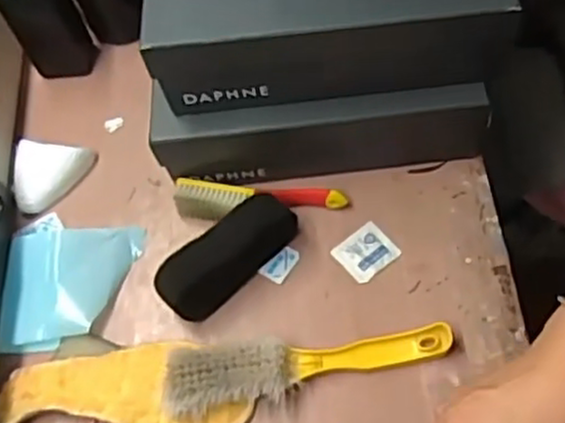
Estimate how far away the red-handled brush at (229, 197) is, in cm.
67.2
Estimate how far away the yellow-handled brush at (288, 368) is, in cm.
58.4
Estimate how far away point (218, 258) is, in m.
0.61
